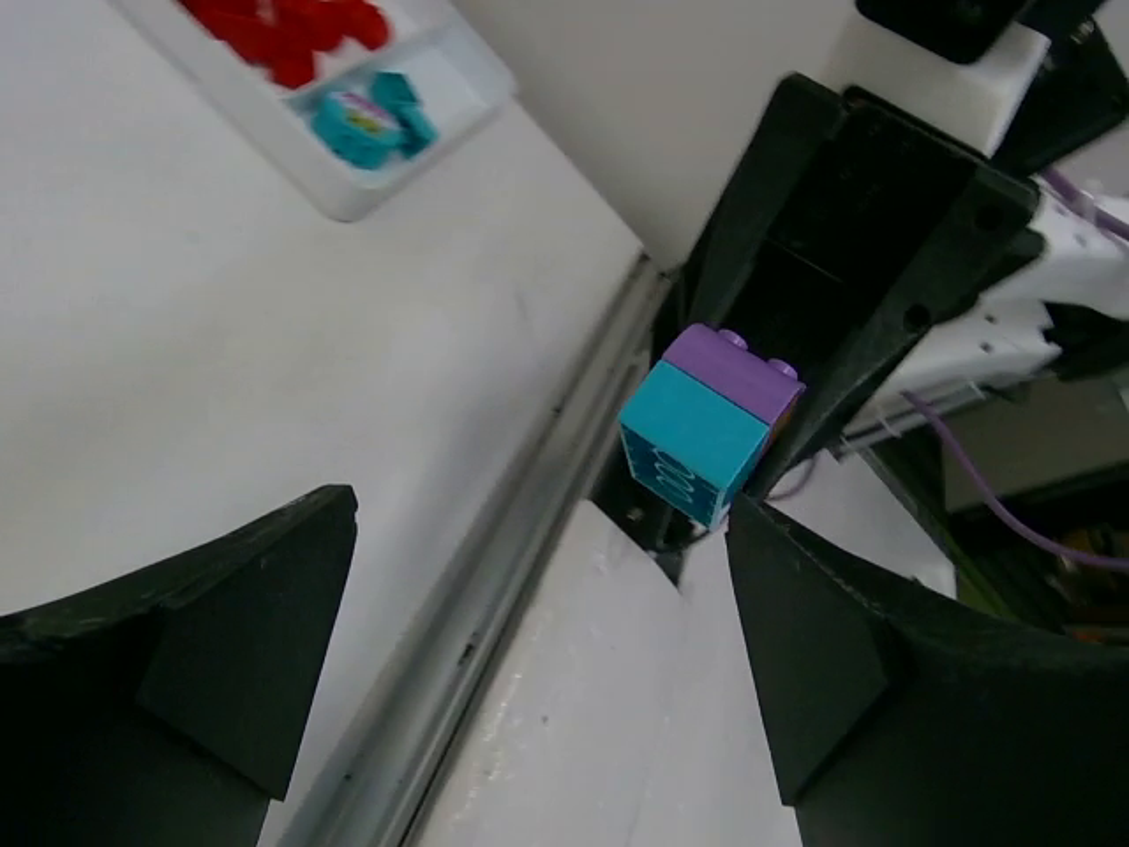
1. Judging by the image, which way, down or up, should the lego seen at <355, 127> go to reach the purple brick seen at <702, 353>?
Down.
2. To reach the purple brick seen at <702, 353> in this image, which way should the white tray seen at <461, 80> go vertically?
Down.
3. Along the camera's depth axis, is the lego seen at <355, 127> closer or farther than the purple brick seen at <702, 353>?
Farther.
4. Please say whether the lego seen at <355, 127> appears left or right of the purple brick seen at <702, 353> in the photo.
Left.
